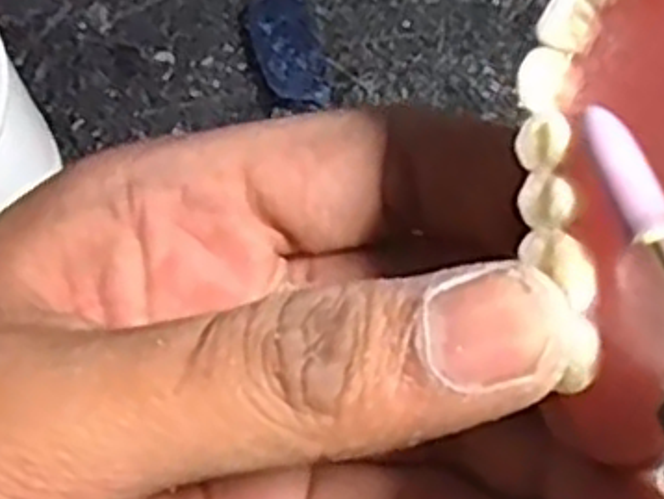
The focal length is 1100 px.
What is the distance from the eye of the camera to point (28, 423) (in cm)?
12.3

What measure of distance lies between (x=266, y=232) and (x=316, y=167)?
1.3 cm

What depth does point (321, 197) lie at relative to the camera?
0.525ft

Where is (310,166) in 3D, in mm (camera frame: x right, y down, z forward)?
(-3, -12, 160)

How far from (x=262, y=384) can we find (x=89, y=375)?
0.019 m

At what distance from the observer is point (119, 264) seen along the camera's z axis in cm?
15.4

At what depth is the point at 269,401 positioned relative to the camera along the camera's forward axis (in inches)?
4.94

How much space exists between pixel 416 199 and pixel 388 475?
4.2 cm

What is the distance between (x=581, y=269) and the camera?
0.412ft

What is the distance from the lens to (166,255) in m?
0.158

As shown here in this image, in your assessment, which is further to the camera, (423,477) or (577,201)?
(423,477)

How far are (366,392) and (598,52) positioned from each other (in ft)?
0.156

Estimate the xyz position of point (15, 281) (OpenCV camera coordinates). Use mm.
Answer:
(-42, 4, 148)

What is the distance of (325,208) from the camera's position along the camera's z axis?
0.161 metres

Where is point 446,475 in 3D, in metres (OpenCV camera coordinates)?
(0.017, 0.033, 0.161)

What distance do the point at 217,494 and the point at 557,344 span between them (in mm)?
70

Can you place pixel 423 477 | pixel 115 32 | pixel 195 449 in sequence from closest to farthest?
pixel 195 449 < pixel 423 477 < pixel 115 32

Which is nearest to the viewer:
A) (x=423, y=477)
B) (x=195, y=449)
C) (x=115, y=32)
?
(x=195, y=449)

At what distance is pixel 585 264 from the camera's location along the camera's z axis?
0.412 ft

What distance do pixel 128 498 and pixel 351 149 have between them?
5.9cm

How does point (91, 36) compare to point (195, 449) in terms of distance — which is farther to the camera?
point (91, 36)

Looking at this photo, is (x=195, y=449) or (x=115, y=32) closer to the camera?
(x=195, y=449)

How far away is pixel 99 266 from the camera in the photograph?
0.152 m
